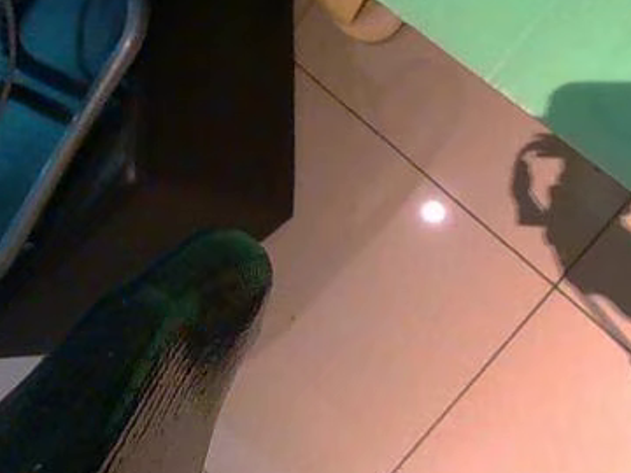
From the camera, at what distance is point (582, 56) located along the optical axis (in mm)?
288

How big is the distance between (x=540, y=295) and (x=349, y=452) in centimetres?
31.9

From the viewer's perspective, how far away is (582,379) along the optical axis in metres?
0.770

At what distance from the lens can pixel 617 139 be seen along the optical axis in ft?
0.911

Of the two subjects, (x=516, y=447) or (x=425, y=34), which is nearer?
(x=425, y=34)

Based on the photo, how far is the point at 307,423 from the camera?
937 mm

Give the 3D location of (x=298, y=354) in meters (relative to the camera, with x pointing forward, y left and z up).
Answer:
(0.951, 0.018, -0.160)

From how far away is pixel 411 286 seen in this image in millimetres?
880

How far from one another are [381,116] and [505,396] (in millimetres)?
388

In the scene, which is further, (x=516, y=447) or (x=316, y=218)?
(x=316, y=218)

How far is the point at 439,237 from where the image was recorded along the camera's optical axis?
0.867 metres

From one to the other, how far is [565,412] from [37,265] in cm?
60.0

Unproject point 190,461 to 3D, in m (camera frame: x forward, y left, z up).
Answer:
(0.084, 0.014, -0.026)

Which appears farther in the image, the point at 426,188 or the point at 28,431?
the point at 426,188

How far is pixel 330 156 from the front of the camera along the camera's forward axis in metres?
0.954

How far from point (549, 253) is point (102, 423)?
790 mm

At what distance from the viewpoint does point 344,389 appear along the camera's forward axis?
91.5 centimetres

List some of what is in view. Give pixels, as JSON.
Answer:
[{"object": "dark box", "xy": [176, 97]}]
